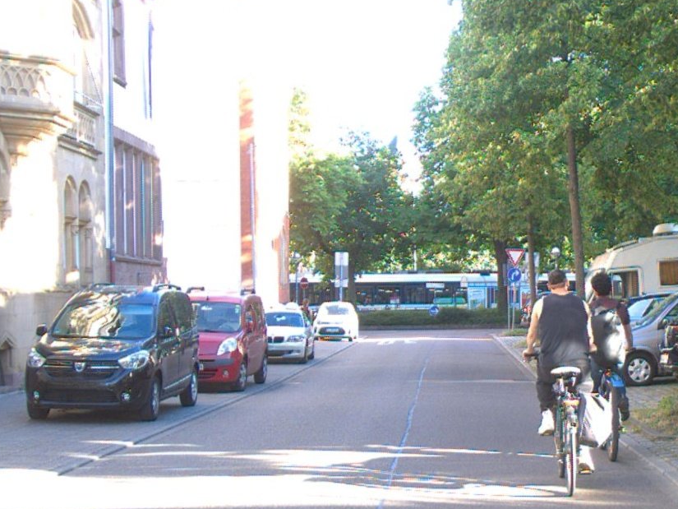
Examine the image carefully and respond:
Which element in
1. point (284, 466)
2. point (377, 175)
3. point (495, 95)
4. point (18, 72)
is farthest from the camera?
point (377, 175)

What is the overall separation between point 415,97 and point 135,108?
4468cm

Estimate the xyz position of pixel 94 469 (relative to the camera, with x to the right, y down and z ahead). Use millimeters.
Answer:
(-2332, 1971, 13069)

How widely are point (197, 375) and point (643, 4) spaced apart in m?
9.71

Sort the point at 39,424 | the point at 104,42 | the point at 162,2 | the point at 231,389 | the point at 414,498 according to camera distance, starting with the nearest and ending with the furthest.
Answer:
the point at 414,498 < the point at 39,424 < the point at 231,389 < the point at 104,42 < the point at 162,2

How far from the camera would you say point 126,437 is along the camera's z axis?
53.4ft

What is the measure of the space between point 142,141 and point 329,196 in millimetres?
31384

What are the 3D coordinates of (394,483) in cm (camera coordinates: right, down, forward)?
(45, 180, 1092)

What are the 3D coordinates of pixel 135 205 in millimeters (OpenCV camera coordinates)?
(-4953, -1149, 33408)

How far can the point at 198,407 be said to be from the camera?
68.4 feet

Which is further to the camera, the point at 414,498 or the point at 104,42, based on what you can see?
the point at 104,42

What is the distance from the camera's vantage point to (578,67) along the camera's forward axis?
26.8 meters

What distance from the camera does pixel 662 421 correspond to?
50.5 feet

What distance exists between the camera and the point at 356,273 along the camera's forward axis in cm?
7716

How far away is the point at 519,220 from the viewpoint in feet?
137

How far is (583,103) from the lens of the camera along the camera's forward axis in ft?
85.1

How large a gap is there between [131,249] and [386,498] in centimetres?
2368

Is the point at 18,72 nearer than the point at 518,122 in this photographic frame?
Yes

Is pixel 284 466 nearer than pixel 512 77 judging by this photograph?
Yes

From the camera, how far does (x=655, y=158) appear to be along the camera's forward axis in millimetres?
29186

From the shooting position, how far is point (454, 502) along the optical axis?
391 inches

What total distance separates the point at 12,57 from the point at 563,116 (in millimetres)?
10448

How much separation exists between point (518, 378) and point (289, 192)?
35432 millimetres
